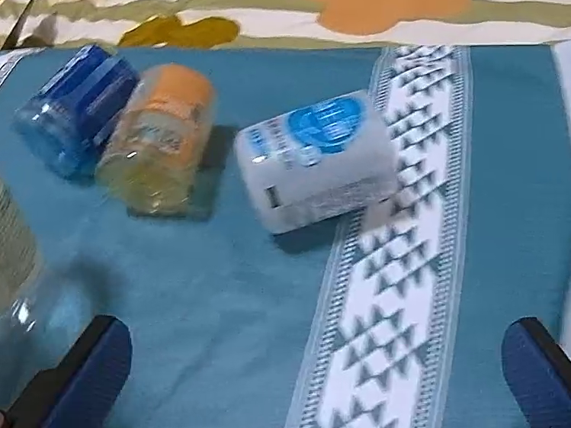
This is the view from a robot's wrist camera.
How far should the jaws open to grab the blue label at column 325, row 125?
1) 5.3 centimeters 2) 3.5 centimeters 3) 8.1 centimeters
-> 2
